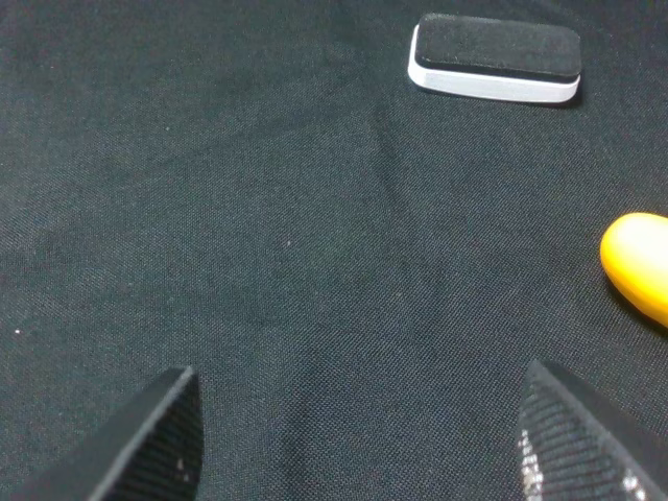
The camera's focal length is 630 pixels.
The distance between the lens and point (448, 139) is 18.8 inches.
Point (448, 139) lies at a distance from point (151, 49) of about 9.9 inches.
Along the camera's viewing axis, point (533, 48) is 18.9 inches out.
The nearer to the camera, of point (151, 49) and point (303, 214), is point (303, 214).
In the real scene, point (303, 214) and point (548, 29) are separated by 9.5 inches, point to point.
How much farther point (548, 29) is than point (604, 310) from the camera: 3.4 inches.
Straight-line distance, point (517, 244) to point (533, 48): 6.2 inches.
Along the camera's viewing axis, point (517, 244) is 16.9 inches out.
